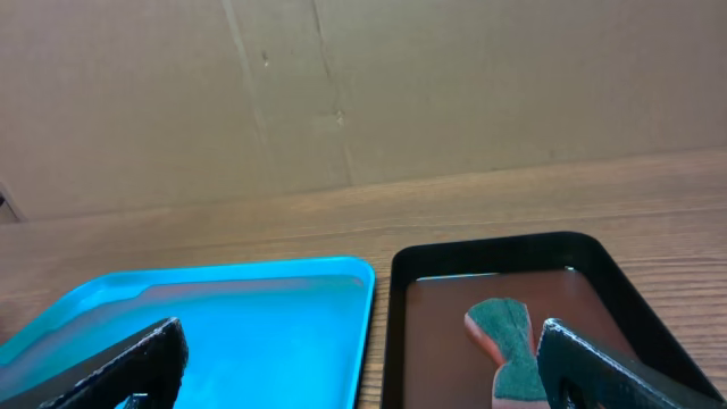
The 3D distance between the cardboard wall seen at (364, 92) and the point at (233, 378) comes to 435 mm.
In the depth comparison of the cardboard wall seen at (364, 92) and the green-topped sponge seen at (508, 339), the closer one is the green-topped sponge.
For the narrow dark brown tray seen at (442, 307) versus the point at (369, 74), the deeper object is the point at (369, 74).
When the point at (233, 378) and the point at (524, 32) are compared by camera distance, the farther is the point at (524, 32).
